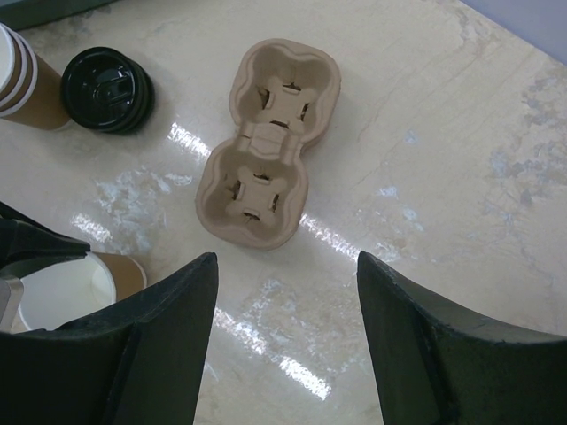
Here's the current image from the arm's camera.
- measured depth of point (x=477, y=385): 5.6 cm.
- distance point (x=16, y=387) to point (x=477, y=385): 6.7 cm.
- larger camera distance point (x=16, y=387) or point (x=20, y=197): Point (x=20, y=197).
